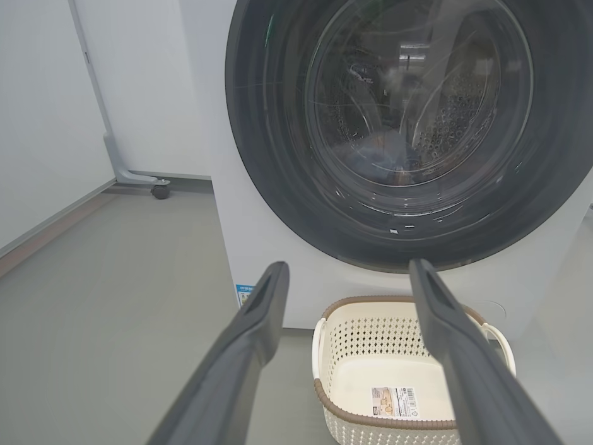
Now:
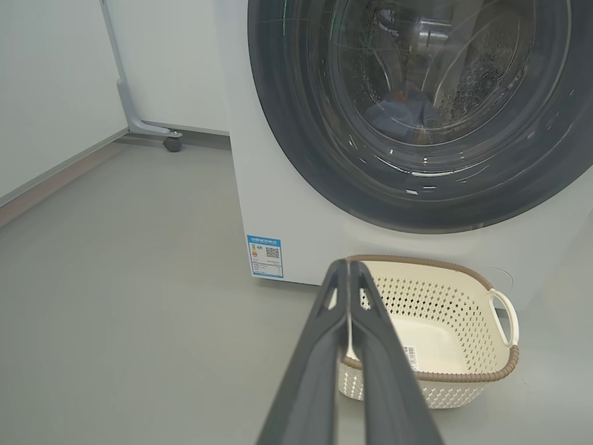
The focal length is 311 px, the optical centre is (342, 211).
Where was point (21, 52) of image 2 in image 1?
[7, 113]
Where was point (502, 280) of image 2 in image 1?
[495, 313]
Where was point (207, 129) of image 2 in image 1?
[193, 175]
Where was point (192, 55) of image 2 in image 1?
[176, 106]
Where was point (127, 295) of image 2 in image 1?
[114, 354]
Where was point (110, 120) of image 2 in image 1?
[97, 172]
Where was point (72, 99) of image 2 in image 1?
[58, 155]
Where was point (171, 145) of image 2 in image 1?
[159, 193]
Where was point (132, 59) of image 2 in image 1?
[118, 112]
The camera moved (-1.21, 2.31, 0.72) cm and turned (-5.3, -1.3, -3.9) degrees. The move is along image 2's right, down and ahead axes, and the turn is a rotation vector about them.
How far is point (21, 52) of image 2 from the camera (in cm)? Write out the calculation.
In image 1: (7, 113)
Lens distortion: too large to triangulate
Estimated depth ≈ 69.5 cm
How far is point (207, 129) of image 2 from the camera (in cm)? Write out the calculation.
In image 1: (193, 175)
Lens distortion: small
Without the rotation = (193, 175) rotated by (5.3, 1.3, 3.9) degrees = (203, 136)
Shift in y = 136 − 129 = 7 px, too small to triangulate
Estimated depth ≈ 101.4 cm
